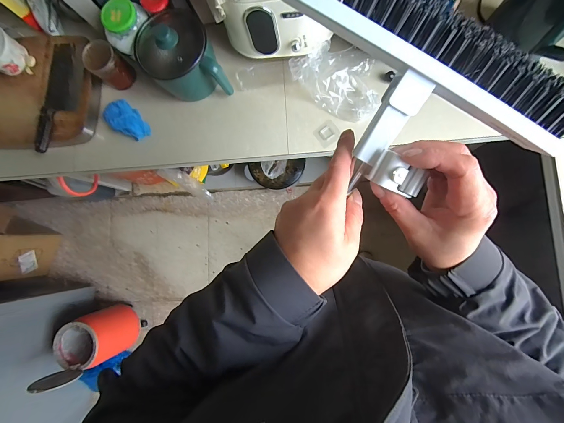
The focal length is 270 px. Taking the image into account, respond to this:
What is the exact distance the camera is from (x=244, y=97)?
27.13 inches

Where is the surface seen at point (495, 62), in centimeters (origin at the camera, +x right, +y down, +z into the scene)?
(16.1, -11.2, 20.3)

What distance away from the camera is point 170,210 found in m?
1.496

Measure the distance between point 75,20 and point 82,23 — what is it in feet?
0.053

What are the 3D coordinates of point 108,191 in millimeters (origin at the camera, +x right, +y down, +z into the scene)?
(-947, -106, 1463)

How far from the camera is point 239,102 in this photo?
0.692 metres

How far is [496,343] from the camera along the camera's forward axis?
0.220 meters

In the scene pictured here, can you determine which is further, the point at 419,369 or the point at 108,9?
the point at 108,9

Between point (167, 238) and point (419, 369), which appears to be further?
point (167, 238)

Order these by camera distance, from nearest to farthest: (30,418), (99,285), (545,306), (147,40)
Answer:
1. (545,306)
2. (147,40)
3. (30,418)
4. (99,285)

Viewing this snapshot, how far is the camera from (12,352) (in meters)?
1.077

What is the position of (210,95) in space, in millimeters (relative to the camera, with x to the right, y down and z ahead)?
(-189, -305, 708)

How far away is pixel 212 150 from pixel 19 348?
3.987 ft

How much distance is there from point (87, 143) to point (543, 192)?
1.161 meters

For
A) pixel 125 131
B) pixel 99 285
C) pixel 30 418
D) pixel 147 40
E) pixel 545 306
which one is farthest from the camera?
pixel 99 285

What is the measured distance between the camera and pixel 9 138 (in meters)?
0.748

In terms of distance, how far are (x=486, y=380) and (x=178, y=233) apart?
1.445 m

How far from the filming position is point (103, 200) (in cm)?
148.3

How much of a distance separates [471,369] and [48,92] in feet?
3.345

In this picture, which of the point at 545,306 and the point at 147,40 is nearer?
the point at 545,306

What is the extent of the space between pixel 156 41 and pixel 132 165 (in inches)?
12.30

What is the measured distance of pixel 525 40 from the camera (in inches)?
23.39

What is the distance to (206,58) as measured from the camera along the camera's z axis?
1.934 feet
